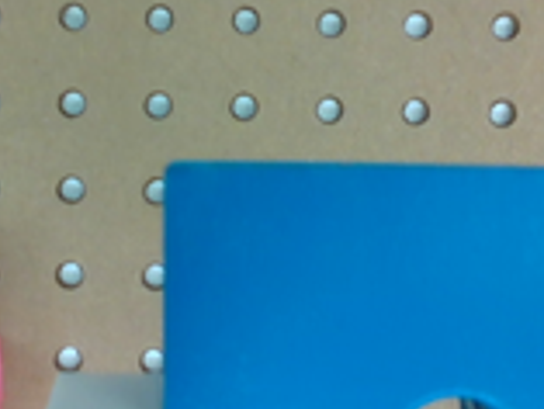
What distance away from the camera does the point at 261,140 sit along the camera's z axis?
314mm

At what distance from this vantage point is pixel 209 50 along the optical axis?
0.310m

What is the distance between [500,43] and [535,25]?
11mm

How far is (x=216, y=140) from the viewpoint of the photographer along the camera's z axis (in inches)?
12.32

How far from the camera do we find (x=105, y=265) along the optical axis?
0.314 metres

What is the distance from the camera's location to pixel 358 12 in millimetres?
313

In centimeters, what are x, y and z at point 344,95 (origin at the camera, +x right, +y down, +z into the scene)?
(2.1, -3.2, 31.5)

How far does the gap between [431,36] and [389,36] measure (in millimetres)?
12

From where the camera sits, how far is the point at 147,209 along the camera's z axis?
0.314m

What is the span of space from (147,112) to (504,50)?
10.7 cm

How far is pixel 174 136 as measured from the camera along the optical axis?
312mm

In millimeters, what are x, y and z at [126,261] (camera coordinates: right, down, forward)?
(-43, 17, 315)

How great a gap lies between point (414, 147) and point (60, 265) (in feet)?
0.362

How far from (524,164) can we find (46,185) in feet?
0.464

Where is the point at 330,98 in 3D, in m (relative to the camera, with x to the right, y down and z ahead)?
(0.018, -0.032, 0.318)

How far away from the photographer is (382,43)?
1.033 feet

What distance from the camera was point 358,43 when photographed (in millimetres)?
314
